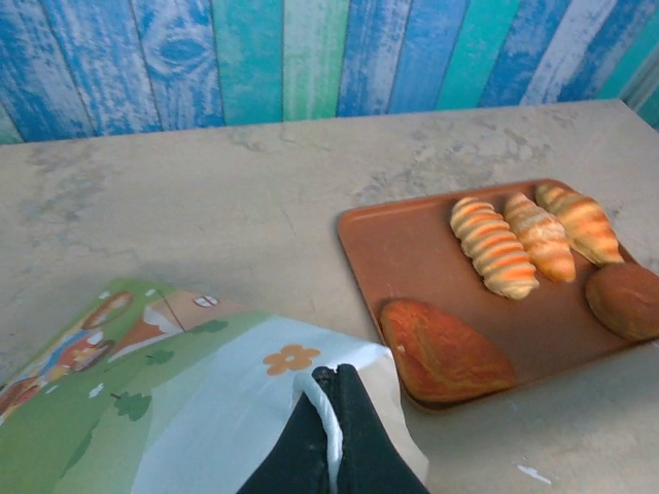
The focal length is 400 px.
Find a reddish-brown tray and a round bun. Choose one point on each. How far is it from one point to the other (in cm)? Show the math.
Reddish-brown tray: at (402, 246), depth ≈ 51.7 cm
Round bun: at (623, 290), depth ≈ 46.0 cm
Difference across the image ≈ 25.2 cm
Depth difference = 51.7 - 46.0 = 5.7 cm
Total distance = sqrt(difference across the image^2 + depth difference^2) = sqrt(25.2^2 + 5.7^2) = 25.8 cm
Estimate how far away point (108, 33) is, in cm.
50.3
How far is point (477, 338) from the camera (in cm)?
40.7
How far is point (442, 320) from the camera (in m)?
0.42
